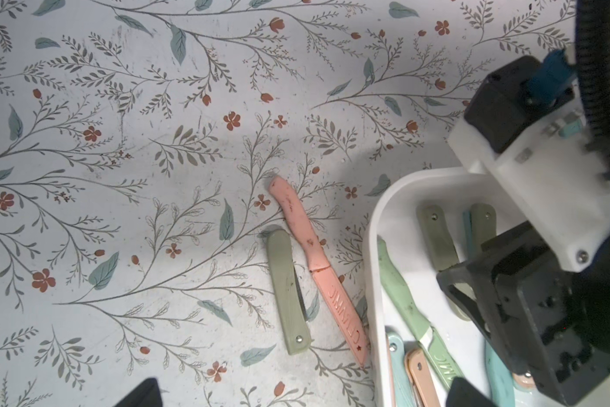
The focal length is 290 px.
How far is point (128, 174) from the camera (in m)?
0.265
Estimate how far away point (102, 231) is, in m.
0.257
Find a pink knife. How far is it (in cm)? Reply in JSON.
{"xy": [310, 255], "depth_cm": 25.6}
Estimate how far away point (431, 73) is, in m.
0.296
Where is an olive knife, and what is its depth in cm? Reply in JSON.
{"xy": [286, 291], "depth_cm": 24.7}
